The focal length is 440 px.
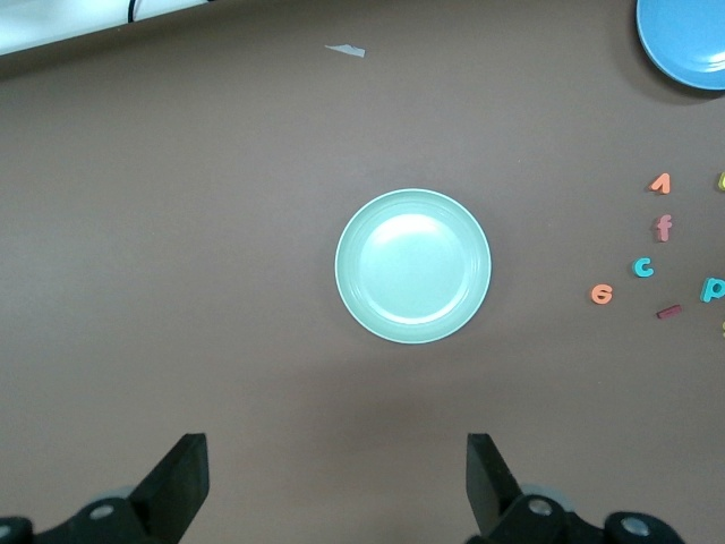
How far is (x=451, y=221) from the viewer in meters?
0.560

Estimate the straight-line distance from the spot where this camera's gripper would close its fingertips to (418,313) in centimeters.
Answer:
41.9

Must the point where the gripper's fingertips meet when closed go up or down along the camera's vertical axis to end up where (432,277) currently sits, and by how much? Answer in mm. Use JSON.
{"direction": "up", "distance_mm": 62}

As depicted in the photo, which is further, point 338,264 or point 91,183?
point 91,183

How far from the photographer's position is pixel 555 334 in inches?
22.49

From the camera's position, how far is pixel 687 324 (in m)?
0.559

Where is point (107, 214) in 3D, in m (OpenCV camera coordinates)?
(-0.359, -0.086, 0.604)

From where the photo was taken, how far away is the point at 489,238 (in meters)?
0.571

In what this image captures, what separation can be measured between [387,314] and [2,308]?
1.804ft

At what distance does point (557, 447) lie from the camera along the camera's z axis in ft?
1.896

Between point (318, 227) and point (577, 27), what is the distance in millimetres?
414

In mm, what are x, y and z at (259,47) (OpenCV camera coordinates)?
(-140, -304, 577)

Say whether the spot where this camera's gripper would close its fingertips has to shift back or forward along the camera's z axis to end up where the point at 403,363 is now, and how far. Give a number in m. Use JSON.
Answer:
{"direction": "forward", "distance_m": 0.422}

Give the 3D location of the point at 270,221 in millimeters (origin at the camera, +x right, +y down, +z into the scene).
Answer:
(-128, -74, 589)

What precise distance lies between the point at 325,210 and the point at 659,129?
43.6 cm

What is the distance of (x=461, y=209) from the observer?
54.3cm

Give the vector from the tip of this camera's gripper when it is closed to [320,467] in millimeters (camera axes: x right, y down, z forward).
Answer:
(-53, 200, 438)

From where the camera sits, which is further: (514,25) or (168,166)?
(168,166)

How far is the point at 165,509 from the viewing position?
0.392 ft

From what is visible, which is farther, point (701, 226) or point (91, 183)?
point (91, 183)

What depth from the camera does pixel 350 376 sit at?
0.593 m

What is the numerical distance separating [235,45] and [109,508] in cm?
60.8

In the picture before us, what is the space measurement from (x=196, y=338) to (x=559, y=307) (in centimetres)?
48.9

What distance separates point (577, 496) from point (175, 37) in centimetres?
81.6

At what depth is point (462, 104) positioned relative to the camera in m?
0.564
